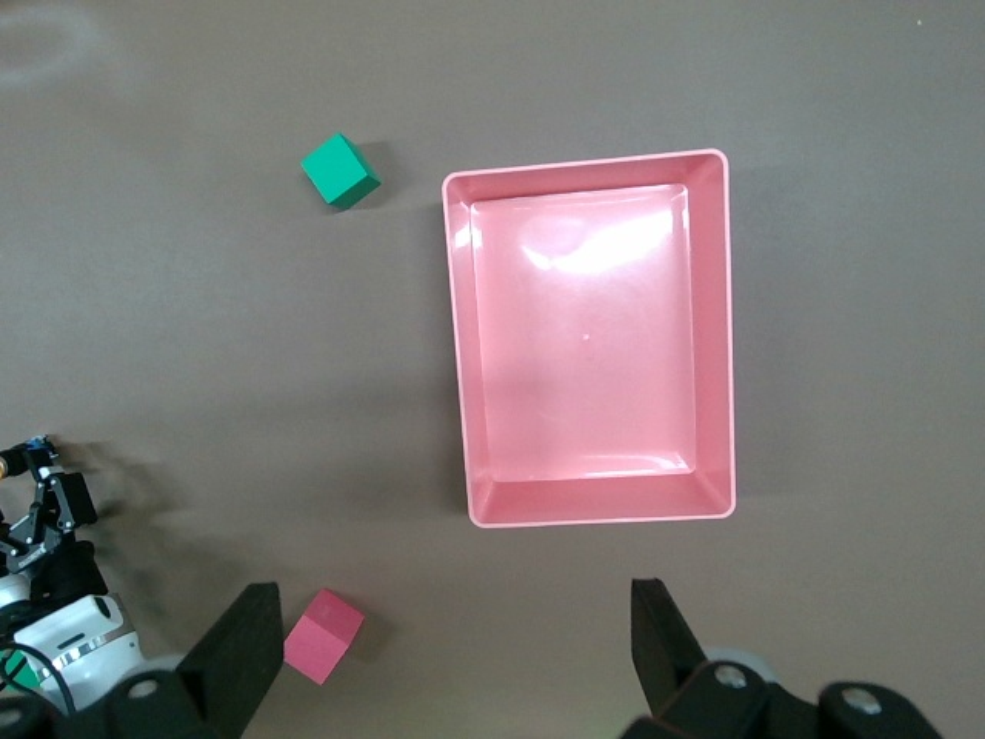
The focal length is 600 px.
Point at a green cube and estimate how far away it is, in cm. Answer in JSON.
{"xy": [336, 168], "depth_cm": 56.8}
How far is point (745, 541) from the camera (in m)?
0.636
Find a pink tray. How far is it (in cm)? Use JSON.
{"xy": [590, 265], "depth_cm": 60.7}
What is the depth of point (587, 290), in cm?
61.1
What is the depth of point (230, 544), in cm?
69.0
